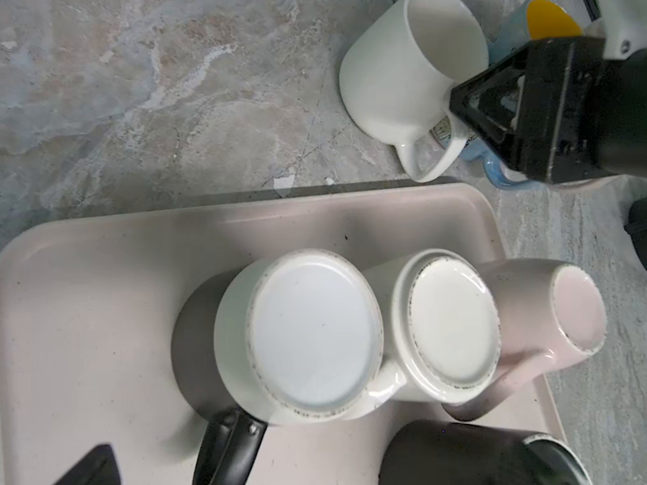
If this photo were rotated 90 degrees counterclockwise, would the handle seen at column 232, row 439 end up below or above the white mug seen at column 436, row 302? Below.
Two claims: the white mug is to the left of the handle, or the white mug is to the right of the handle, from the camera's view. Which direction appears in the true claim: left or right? Right.
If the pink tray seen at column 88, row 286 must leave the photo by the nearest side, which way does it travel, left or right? Left.
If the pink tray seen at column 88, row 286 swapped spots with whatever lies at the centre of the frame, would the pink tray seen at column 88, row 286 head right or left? Right.
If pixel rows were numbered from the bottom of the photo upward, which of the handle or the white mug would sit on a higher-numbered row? The white mug.
